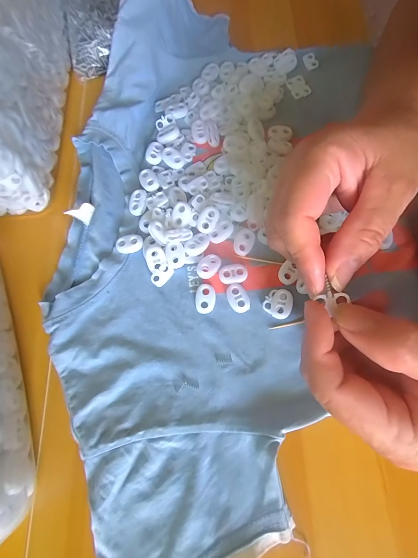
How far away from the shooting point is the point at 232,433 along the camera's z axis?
0.180m

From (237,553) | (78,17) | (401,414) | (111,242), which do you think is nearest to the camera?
(401,414)

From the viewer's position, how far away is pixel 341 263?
0.134 m

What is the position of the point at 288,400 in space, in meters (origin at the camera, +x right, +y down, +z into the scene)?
(0.054, 0.083, 0.184)

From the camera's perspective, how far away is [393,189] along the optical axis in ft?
0.434

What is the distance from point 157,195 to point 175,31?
18.7 cm

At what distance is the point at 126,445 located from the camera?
180 mm

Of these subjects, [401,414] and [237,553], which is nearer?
[401,414]

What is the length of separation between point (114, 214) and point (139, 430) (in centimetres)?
16.9

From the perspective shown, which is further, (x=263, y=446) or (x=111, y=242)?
(x=111, y=242)

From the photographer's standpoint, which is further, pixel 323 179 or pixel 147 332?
pixel 147 332

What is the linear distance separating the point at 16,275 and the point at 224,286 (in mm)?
184

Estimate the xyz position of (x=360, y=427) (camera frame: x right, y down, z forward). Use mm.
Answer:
(65, 63, 115)

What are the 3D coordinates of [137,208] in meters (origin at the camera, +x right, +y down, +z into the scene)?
(-0.060, -0.059, 0.228)

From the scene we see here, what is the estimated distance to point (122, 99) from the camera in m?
0.257

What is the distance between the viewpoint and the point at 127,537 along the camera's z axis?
0.169m

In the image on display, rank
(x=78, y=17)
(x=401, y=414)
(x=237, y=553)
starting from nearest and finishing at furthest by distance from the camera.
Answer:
(x=401, y=414)
(x=237, y=553)
(x=78, y=17)

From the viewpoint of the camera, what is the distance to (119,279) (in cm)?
21.6

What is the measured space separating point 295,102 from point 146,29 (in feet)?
0.514

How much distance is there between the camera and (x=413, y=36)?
211 mm

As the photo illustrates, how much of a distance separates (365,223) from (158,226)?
0.144 m

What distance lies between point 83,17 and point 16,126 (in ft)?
0.505

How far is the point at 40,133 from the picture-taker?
0.740 ft
